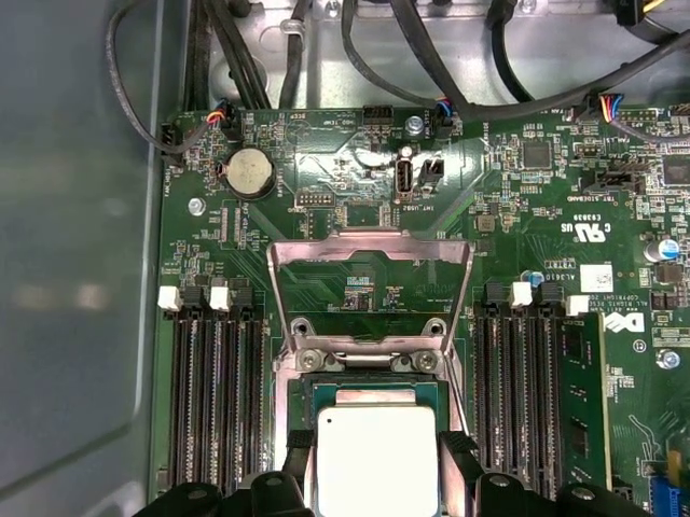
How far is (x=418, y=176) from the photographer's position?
183 millimetres

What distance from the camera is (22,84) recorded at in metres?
0.113

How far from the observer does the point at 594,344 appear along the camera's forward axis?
0.144 m

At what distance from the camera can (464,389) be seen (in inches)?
6.75

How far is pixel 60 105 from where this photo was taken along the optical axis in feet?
0.420

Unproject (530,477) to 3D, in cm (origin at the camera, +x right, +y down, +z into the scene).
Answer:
(7.4, 8.4, 16.6)

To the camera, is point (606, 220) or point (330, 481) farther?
point (606, 220)

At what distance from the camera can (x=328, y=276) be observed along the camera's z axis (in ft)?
0.592

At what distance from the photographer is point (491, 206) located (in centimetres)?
17.9

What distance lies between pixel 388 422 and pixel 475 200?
0.319 ft

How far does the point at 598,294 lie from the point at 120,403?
19.4 cm

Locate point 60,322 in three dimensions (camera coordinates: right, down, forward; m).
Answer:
(-0.086, 0.018, 0.129)

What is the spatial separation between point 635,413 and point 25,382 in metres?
0.213

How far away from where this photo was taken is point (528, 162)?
0.595 ft

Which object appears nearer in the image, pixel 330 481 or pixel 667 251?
pixel 330 481

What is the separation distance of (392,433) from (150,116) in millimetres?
159

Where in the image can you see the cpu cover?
(367, 251)
